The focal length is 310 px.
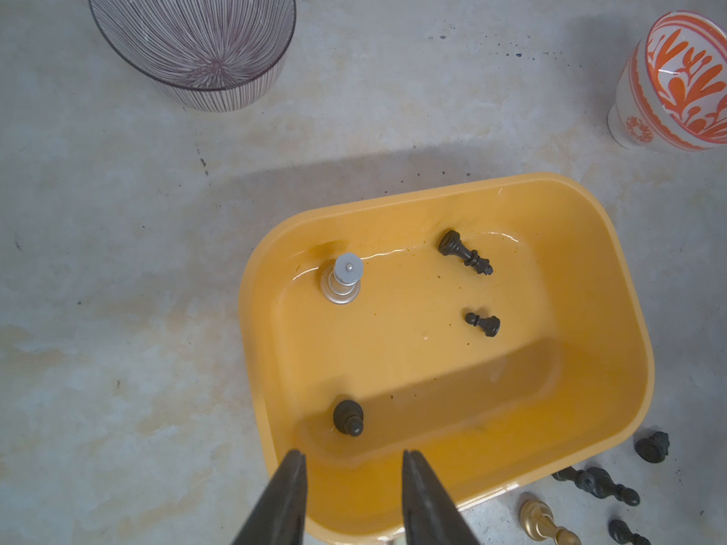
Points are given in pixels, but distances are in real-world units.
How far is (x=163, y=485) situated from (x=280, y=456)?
0.097 m

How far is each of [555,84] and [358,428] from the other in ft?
1.144

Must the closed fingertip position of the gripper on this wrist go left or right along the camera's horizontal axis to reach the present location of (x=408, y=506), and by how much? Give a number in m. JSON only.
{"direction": "right", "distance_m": 0.018}

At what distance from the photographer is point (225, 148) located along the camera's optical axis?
0.226 m

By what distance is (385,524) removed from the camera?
0.491 ft

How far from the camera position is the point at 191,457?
18.4cm

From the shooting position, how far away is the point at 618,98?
29.3 cm

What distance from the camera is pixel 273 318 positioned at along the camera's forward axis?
0.206 m

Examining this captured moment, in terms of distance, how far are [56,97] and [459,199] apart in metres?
0.285

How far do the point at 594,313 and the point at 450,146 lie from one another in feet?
0.540

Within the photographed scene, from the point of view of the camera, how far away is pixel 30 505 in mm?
159

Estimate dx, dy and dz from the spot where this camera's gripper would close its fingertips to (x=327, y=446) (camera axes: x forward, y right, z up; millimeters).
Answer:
(109, -18, -57)

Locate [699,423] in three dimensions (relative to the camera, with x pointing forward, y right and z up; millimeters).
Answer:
(285, 298, -126)

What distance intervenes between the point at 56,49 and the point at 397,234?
274mm

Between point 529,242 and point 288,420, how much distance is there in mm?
228

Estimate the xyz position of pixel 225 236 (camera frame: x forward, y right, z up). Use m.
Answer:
(0.215, -0.100, 0.024)

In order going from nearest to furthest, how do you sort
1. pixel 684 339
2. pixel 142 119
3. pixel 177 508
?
pixel 177 508 → pixel 142 119 → pixel 684 339

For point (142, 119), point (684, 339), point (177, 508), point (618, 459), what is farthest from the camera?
point (684, 339)

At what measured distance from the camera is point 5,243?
0.592 ft

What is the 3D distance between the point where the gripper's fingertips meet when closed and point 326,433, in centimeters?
12.2

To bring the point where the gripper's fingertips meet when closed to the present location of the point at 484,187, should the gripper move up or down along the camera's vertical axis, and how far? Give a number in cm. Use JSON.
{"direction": "up", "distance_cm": 10.3}

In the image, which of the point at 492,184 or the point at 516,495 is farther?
the point at 516,495

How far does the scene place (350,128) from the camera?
0.255 m

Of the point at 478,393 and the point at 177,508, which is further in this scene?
the point at 478,393

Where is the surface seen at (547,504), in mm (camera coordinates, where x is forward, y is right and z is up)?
(234, 139, -165)

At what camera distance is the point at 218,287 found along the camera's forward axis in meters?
0.207

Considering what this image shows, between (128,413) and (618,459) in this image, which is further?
(618,459)
